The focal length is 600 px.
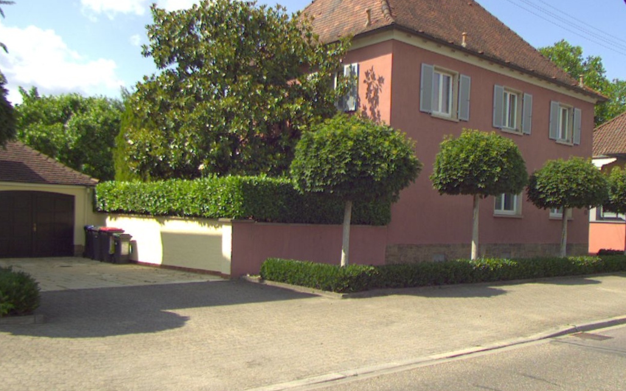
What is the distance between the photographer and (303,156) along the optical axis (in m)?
12.3

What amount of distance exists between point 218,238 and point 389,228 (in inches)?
206

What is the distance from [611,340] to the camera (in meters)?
8.48

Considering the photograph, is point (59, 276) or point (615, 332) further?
point (59, 276)

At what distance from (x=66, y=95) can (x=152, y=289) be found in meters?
21.2

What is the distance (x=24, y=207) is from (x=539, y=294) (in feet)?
51.4

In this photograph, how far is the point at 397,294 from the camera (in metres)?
12.2

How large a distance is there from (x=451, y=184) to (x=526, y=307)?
5.58m

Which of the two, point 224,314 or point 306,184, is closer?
point 224,314

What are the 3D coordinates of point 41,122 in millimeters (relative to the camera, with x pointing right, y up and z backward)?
(-12918, 3303, -28851)

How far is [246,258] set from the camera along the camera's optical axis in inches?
558

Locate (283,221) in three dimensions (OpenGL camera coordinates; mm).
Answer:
(-753, -649, -15271)

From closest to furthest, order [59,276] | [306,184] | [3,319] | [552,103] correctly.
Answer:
[3,319] < [306,184] < [59,276] < [552,103]

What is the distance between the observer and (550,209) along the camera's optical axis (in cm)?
2320

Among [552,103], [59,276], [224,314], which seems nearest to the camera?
[224,314]

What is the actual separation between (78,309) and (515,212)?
663 inches

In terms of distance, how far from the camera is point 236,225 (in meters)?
14.0

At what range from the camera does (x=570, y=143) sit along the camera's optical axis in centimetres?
2400

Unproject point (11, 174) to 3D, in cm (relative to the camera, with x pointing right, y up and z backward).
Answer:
(-957, 61, -1921)

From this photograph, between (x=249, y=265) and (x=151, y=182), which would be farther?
(x=151, y=182)

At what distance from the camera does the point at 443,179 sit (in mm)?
15983

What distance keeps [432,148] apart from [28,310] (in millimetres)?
13289

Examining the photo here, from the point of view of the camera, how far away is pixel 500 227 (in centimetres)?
2100
